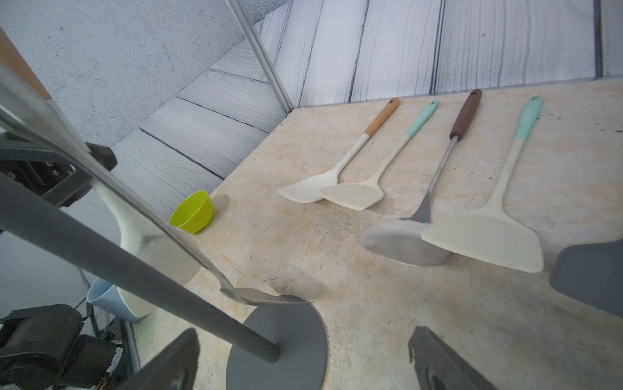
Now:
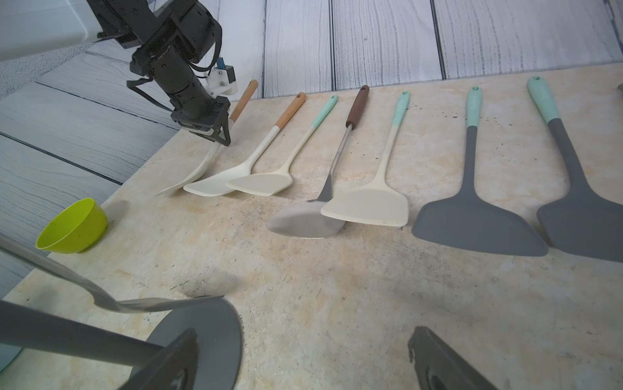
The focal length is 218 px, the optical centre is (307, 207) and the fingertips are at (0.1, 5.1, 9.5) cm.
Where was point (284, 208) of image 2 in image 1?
[374, 223]
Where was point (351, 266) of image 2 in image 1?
[452, 301]
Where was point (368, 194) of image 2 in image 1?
[481, 222]
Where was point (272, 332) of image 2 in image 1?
[358, 351]
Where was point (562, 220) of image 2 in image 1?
out of view
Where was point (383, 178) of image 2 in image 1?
[500, 204]
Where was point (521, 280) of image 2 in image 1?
out of view
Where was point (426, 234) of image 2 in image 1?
[570, 289]
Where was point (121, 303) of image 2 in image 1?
[239, 295]
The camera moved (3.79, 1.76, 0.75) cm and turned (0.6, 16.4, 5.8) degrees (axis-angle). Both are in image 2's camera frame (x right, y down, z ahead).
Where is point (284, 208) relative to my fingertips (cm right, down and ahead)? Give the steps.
Same point in image 1: (374, 223)
Lens distortion: small
With the camera's turn undone = (374, 223) rotated by (-0.6, -16.4, -5.8) degrees = (311, 221)
Disparity in x = 311 − 284 = 27 px
Pixels from centre = 311 − 307 = 4 px
Depth = (focal length × move right − pixels from centre × move ahead) ÷ disparity = (218 × 3.79 − 4 × 0.75) ÷ 27 = (826.22 − 3) ÷ 27 = 823.22 ÷ 27 = 30.5 cm
Right of the camera = (x − centre x) × depth ÷ focal length = (284 − 307) × 30.5 ÷ 218 = -3.2 cm
Down from the camera = (y − centre y) × depth ÷ focal length = (208 − 207) × 30.5 ÷ 218 = 0.1 cm
Offset = (right, down, depth) − fingertips = (-3.2, 0.1, 30.5) − (0.1, 5.1, 9.5) = (-3.3, -5.0, 21.0) cm
If I closed now, would that point be between the fingertips? no
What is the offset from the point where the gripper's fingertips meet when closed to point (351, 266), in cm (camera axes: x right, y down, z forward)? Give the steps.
Same point in image 1: (452, 301)
Lens distortion: small
With the camera's turn undone = (452, 301) rotated by (-0.6, -16.4, -5.8) degrees = (382, 281)
Disparity in x = 382 − 351 = 31 px
Pixels from centre = 382 − 307 = 75 px
Depth = (focal length × move right − pixels from centre × move ahead) ÷ disparity = (218 × 3.79 − 75 × 0.75) ÷ 31 = (826.22 − 56.25) ÷ 31 = 769.97 ÷ 31 = 24.8 cm
Right of the camera ≈ 5.0 cm
Down from the camera ≈ 6.2 cm
Offset = (right, down, depth) − fingertips = (5.0, 6.2, 24.8) − (0.1, 5.1, 9.5) = (4.9, 1.1, 15.3) cm
If I closed now, would that point be between the fingertips? no
